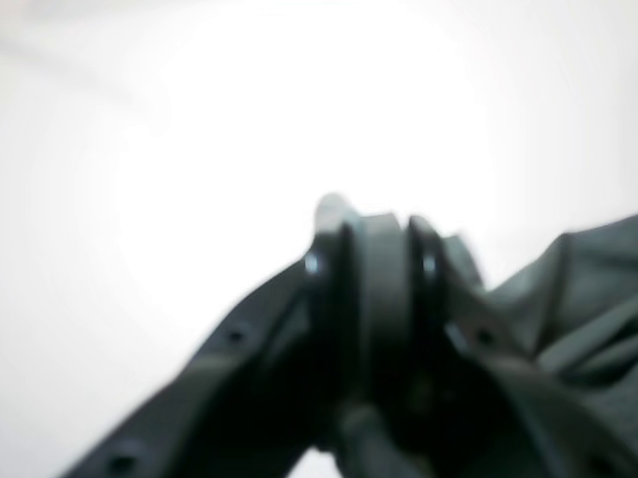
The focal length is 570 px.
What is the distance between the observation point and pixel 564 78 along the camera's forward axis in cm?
38.7

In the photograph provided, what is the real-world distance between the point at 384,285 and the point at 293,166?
323mm

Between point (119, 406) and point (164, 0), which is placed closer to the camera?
point (119, 406)

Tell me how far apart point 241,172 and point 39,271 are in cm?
16.5

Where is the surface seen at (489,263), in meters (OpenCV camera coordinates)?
(0.101, 0.015, 0.327)

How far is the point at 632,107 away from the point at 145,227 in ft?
1.124

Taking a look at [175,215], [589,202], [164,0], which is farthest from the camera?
[164,0]

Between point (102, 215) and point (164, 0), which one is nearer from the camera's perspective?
point (102, 215)

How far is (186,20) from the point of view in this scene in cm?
54.8

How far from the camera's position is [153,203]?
17.09 inches

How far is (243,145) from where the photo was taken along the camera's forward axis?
44.0 centimetres

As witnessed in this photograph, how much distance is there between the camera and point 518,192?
349mm

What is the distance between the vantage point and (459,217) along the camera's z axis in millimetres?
352

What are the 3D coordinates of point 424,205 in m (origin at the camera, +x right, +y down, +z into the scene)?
(0.069, -0.021, 0.363)

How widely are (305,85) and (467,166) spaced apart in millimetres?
154

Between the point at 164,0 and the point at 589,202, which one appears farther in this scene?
the point at 164,0

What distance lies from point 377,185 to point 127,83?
0.266 metres

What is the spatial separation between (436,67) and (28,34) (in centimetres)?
42.3

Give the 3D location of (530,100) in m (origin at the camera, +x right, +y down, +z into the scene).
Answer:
(0.145, -0.095, 0.386)

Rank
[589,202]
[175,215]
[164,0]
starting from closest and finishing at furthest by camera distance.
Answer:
[589,202] < [175,215] < [164,0]

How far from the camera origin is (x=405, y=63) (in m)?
0.440

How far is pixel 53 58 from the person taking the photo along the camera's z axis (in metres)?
0.573

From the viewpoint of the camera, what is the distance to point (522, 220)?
1.103ft
